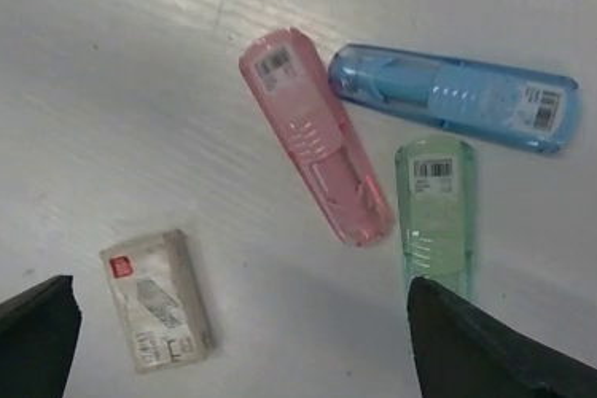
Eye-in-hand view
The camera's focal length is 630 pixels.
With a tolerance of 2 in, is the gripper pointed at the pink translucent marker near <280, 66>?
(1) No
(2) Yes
2

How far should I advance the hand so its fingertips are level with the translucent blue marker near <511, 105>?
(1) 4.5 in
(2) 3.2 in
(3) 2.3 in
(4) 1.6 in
2

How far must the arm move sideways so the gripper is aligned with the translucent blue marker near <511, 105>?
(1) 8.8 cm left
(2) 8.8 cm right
2

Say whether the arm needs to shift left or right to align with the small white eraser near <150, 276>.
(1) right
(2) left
2

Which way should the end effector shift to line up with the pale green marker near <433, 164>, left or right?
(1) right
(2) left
1

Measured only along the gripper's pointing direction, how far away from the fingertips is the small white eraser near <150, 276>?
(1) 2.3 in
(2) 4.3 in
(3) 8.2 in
1

